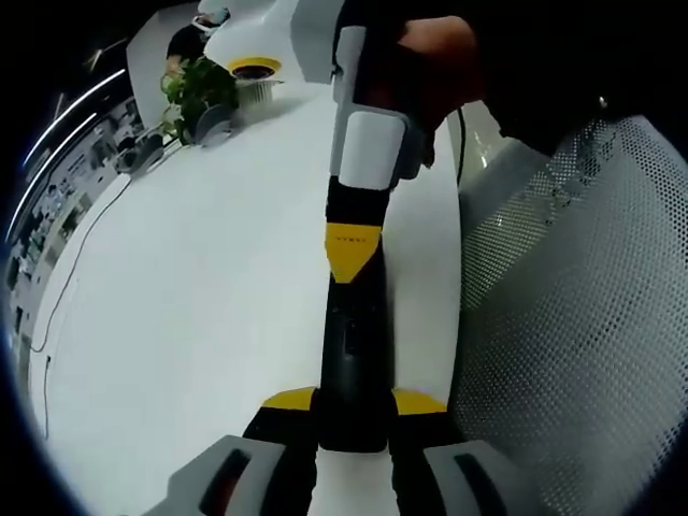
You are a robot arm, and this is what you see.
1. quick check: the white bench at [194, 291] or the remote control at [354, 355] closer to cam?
the remote control
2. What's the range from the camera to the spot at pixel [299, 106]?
0.460 m
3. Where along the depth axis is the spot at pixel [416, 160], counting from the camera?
0.088 m
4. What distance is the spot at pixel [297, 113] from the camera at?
0.422 m
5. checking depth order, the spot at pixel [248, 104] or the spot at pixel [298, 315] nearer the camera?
the spot at pixel [298, 315]
